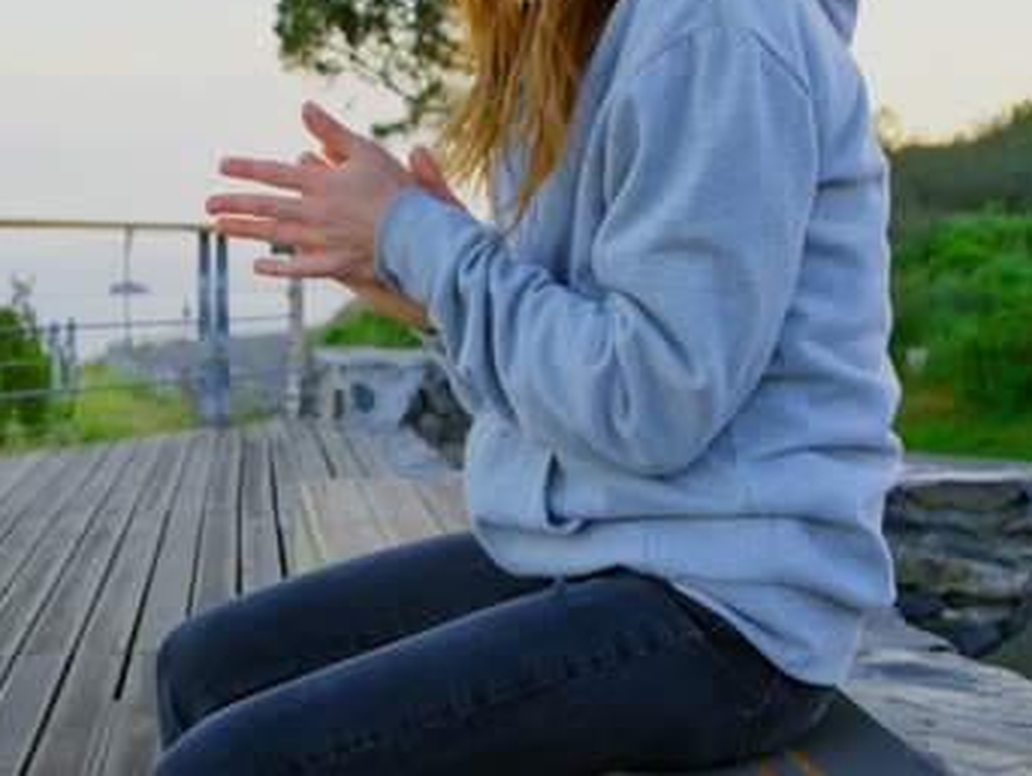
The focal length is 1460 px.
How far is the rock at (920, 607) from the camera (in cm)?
391.4
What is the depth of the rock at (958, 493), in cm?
388.1
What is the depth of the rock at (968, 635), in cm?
393.8
